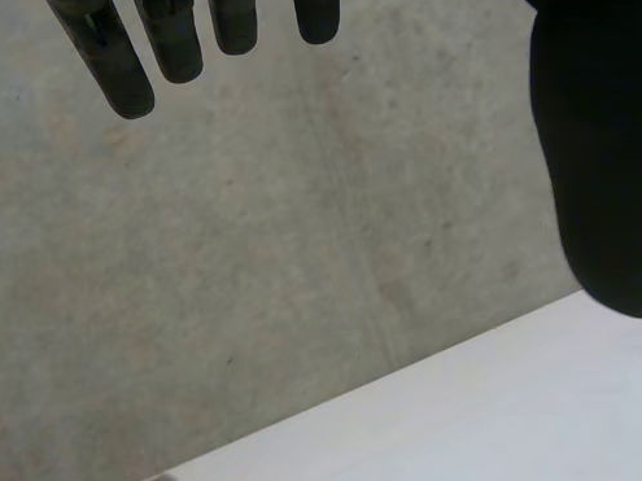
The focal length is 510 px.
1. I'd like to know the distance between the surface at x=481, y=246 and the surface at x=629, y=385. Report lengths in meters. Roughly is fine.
approximately 0.29 meters
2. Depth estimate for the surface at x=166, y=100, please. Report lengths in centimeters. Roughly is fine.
approximately 63 centimeters
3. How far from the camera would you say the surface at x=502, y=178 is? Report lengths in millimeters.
approximately 741 millimeters
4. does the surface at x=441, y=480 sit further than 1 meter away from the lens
no
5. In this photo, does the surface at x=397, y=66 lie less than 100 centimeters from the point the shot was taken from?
yes
